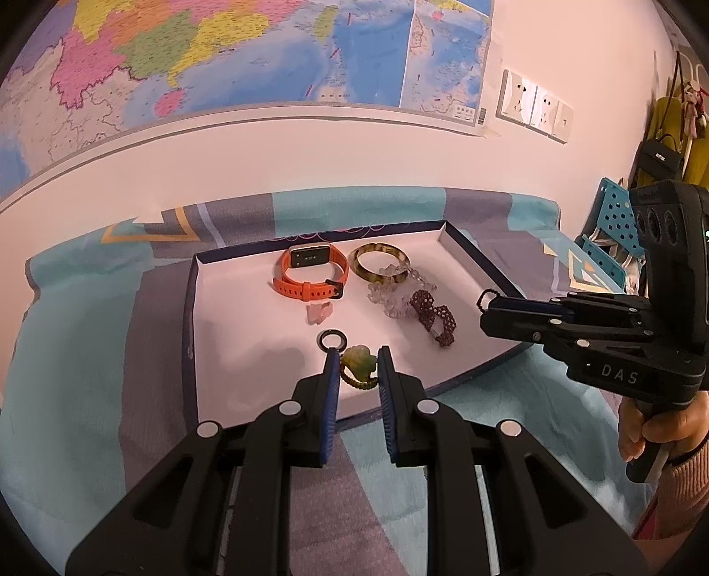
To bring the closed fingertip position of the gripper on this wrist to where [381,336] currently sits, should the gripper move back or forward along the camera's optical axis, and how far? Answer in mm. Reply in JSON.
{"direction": "forward", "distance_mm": 94}

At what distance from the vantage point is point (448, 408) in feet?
0.252

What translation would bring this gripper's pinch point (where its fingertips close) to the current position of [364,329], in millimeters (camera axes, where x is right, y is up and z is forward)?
(7, -2, 98)

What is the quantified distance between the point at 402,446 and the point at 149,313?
0.834 feet

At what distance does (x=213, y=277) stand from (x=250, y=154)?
0.148 meters

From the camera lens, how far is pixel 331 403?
86 millimetres

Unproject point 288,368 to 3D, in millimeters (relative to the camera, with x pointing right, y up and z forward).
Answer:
(-51, -61, 193)

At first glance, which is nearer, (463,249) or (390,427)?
(390,427)

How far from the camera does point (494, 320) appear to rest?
152 mm

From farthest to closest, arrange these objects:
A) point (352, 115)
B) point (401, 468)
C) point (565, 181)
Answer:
1. point (565, 181)
2. point (352, 115)
3. point (401, 468)

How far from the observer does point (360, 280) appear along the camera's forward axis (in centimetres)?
27.1

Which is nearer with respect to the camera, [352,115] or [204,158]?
[204,158]

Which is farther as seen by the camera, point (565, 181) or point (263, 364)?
point (565, 181)

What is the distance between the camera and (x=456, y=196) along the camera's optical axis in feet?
1.301

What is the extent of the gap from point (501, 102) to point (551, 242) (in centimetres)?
26.7

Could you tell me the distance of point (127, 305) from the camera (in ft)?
0.681

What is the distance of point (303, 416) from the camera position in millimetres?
76

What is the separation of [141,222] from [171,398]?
22.4cm

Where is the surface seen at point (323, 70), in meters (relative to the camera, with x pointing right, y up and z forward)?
(-0.038, 0.242, 0.234)

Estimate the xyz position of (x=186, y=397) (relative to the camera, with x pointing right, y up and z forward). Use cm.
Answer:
(-10.5, -6.8, 13.4)

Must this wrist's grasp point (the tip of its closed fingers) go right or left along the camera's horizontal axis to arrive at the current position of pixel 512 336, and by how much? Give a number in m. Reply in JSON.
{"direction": "right", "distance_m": 0.093}

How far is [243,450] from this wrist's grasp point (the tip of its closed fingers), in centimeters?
7.6

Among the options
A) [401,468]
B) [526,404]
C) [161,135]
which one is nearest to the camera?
[401,468]

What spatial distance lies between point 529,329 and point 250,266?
0.247m

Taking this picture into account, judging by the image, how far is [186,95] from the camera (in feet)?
0.642

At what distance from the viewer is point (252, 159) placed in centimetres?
27.9

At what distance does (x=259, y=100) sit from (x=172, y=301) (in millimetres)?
230
